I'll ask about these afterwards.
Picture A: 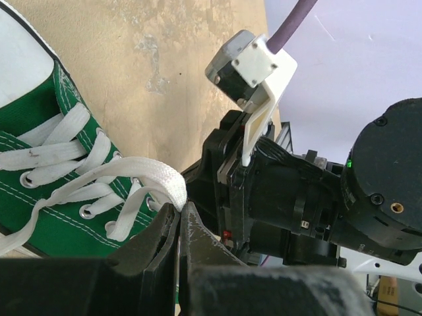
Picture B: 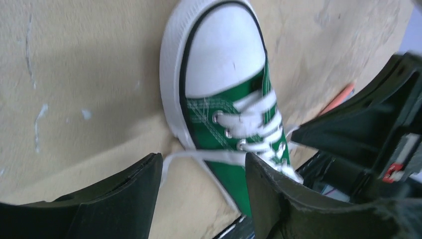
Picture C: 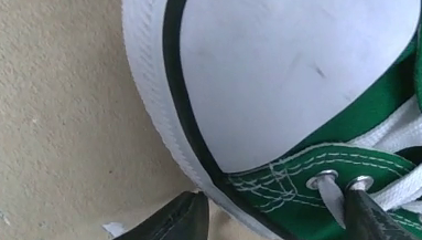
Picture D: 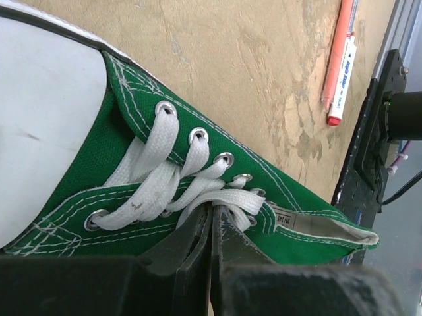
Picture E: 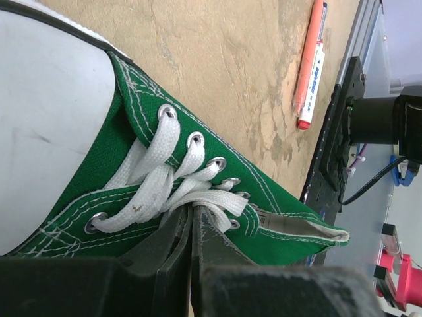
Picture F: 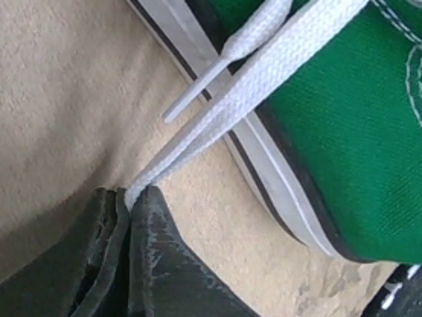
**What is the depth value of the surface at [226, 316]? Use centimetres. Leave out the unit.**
8.1

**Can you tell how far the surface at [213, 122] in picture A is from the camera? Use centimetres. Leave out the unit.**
38.1

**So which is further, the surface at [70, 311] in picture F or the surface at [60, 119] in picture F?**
surface at [60, 119] in picture F

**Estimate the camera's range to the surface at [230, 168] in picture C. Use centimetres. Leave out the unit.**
12.3

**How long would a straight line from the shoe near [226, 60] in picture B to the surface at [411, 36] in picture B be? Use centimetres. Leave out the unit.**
60.4

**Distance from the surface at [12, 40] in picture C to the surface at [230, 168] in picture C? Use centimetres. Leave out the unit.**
6.2

